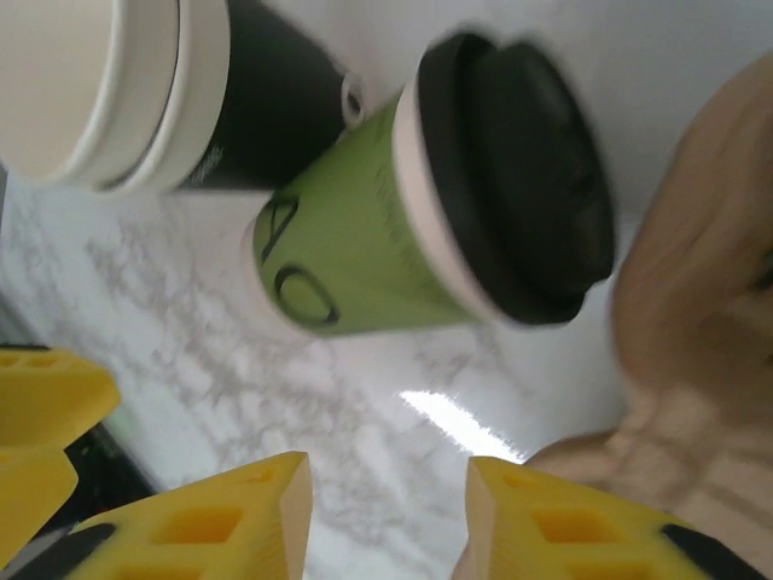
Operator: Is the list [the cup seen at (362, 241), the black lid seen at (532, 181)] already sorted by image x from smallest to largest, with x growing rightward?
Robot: Yes.
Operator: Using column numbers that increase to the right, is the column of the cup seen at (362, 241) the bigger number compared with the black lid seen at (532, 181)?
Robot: No.
